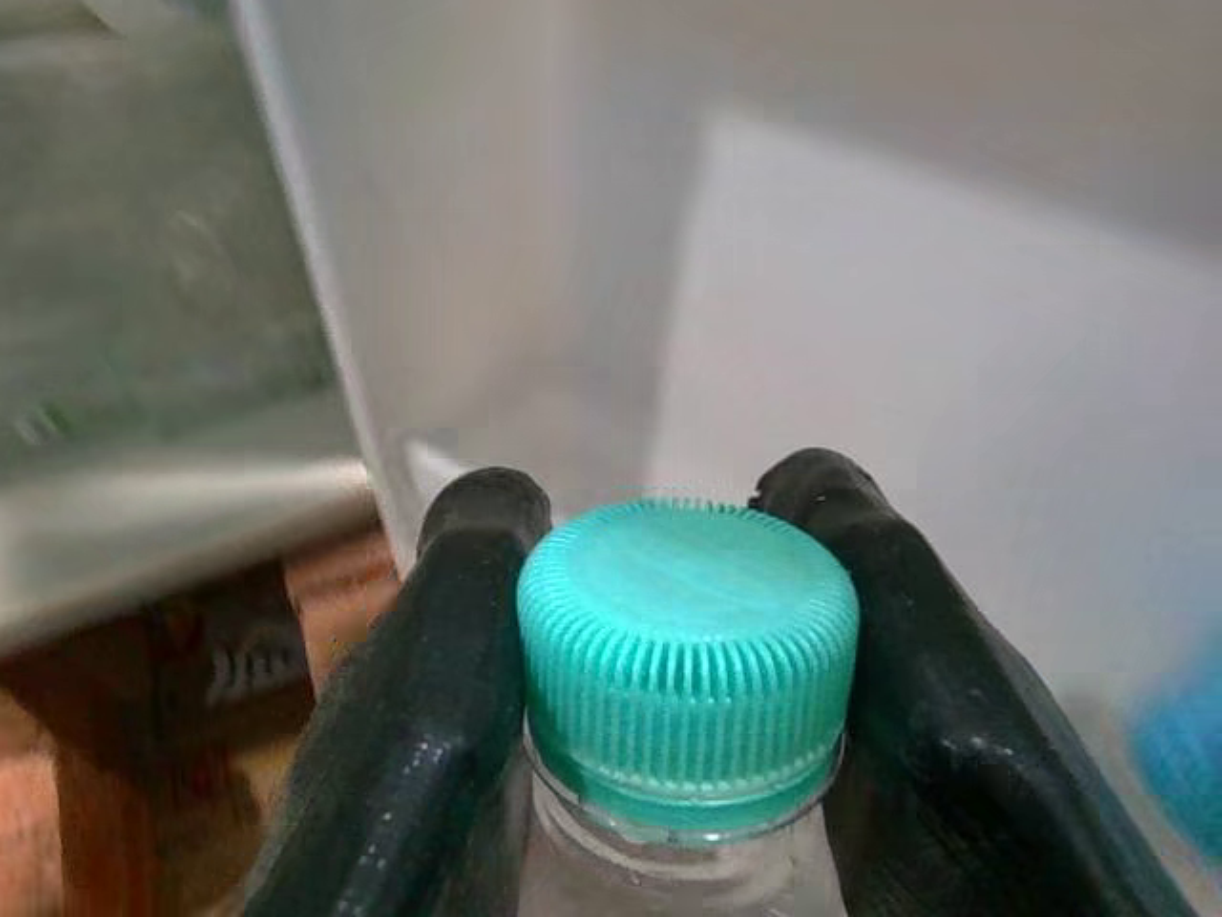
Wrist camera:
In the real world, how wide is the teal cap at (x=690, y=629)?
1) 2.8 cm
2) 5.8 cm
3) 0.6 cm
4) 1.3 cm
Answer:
1)
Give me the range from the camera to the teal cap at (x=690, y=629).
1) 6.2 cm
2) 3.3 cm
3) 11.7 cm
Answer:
1)
